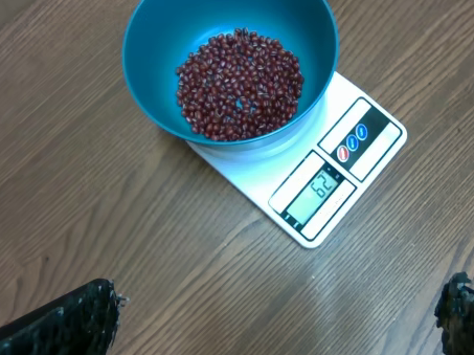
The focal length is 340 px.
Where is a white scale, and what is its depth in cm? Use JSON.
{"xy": [306, 174], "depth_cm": 31.6}
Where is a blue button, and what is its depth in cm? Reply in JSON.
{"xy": [361, 130], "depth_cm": 32.7}
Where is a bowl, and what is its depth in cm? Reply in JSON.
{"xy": [180, 17], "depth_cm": 30.2}
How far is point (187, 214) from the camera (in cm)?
33.1
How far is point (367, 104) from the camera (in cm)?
33.1
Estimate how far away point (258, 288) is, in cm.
31.2
